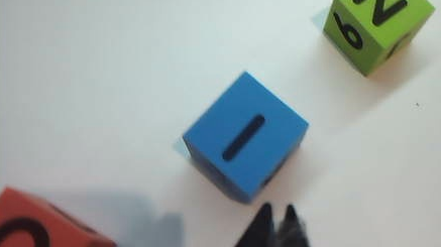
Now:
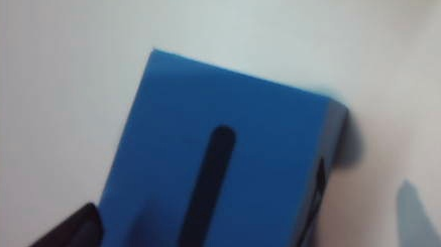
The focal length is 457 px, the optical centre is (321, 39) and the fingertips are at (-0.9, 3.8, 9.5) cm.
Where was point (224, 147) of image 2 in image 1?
[258, 124]
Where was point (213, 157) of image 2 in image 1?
[251, 125]
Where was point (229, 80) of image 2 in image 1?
[272, 99]
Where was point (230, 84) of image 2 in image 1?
[272, 101]
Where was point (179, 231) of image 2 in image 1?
[225, 148]
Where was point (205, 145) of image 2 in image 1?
[250, 119]
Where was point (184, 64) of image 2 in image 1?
[255, 84]
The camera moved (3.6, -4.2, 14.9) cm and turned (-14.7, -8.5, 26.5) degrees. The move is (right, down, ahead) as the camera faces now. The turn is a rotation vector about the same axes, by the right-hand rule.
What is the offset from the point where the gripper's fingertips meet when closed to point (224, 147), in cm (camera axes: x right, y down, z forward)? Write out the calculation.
Match in image 1: (258, 124)
Lens distortion: small
Corrected for the turn = (258, 124) rotated by (14.7, 8.5, -26.5) degrees = (342, 13)
Parallax in y = 13 - 147 = -134 px
Pixels from centre = 13 - 39 = -26 px
Depth = (focal length * move down - pixels from centre * move ahead) / parallax = (457 * (-4.2) - (-26) * 14.9) / (-134) = (-1919.4 - (-387.4)) / (-134) = -1532 / (-134) = 11.4 cm
Right of the camera = (x - centre x) * depth / focal length = (224 - 321) * 11.4 / 457 = -2.4 cm
Down from the camera = (y - centre y) * depth / focal length = (147 - 39) * 11.4 / 457 = 2.7 cm
From the fingertips = (right, down, depth) - fingertips = (-2.4, 2.7, 11.4) - (-0.9, 3.8, 9.5) = (-1.5, -1.1, 1.9) cm
Between the fingers? no
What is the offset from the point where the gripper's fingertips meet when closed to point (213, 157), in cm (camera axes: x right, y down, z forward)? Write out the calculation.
Match in image 1: (251, 125)
Lens distortion: small
Corrected for the turn = (251, 125) rotated by (14.7, 8.5, -26.5) degrees = (336, 17)
Parallax in y = 17 - 157 = -140 px
Pixels from centre = 17 - 39 = -22 px
Depth = (focal length * move down - pixels from centre * move ahead) / parallax = (457 * (-4.2) - (-22) * 14.9) / (-140) = (-1919.4 - (-327.8)) / (-140) = -1591.6 / (-140) = 11.4 cm
Right of the camera = (x - centre x) * depth / focal length = (213 - 321) * 11.4 / 457 = -2.7 cm
Down from the camera = (y - centre y) * depth / focal length = (157 - 39) * 11.4 / 457 = 2.9 cm
From the fingertips = (right, down, depth) - fingertips = (-2.7, 2.9, 11.4) - (-0.9, 3.8, 9.5) = (-1.8, -0.9, 1.9) cm
Between the fingers? no
